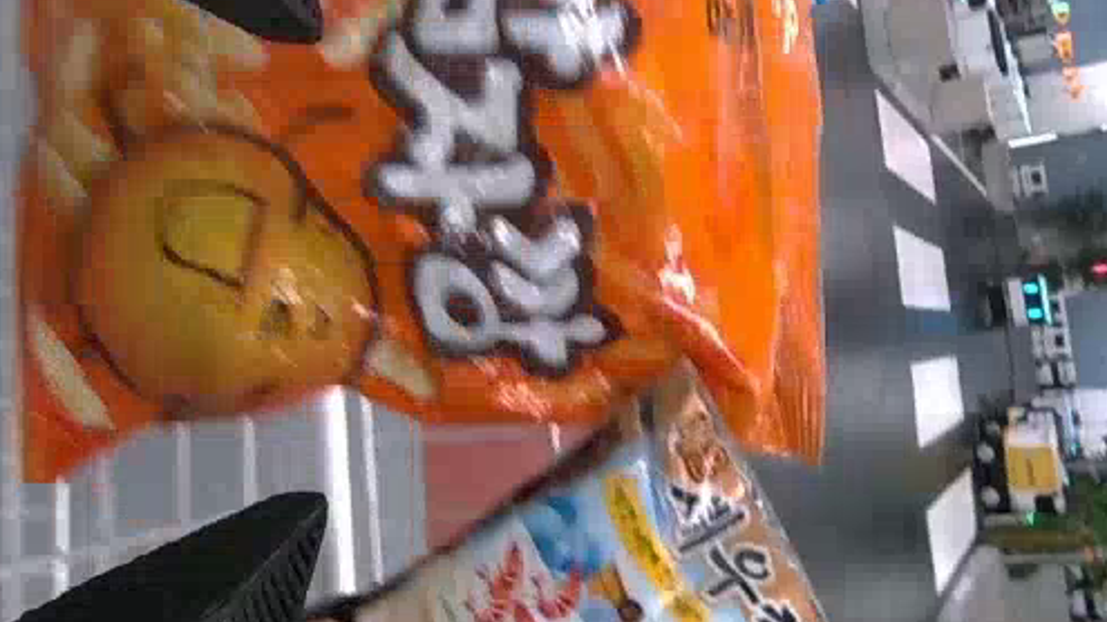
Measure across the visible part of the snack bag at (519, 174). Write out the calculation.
Actual size ≈ 21.0 cm
Edge pixels: (20, 189), (816, 166)
Size in the image = √((816 − 20)² + (189 − 166)²) = 796 px
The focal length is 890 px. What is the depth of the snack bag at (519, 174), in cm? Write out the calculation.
Distance = focal length × actual size ÷ size in the image = 890 × 21.0 ÷ 796 = 23.5 cm
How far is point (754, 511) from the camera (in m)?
0.222
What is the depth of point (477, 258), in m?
0.224
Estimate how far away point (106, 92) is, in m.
0.223
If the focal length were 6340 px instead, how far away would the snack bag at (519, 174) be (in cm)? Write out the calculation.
Distance = focal length × actual size ÷ size in the image = 6340 × 21.0 ÷ 796 = 167.3 cm
